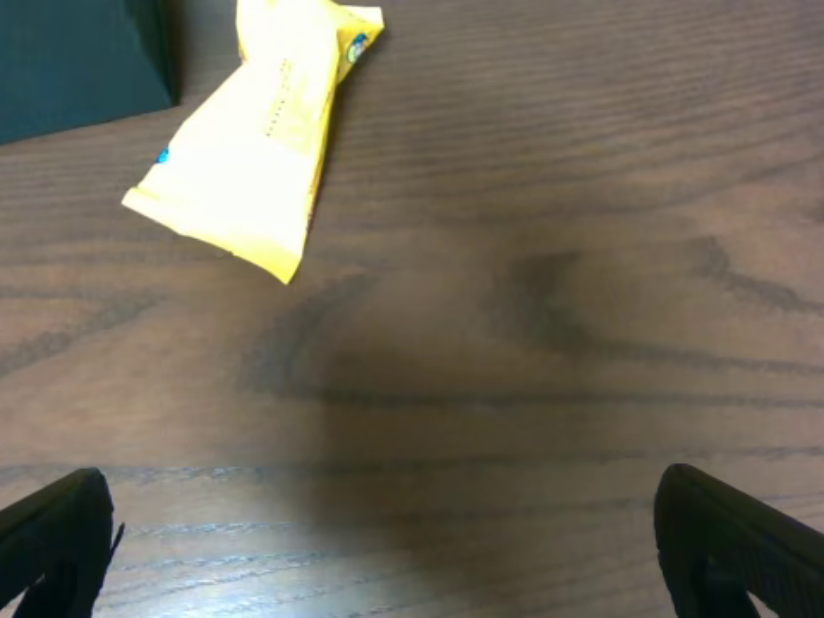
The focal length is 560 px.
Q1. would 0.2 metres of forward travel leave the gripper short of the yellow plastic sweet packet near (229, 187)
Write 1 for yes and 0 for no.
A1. 0

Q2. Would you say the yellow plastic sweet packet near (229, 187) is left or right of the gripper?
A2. left

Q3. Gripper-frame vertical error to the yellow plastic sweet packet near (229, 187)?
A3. up by 0.026 metres

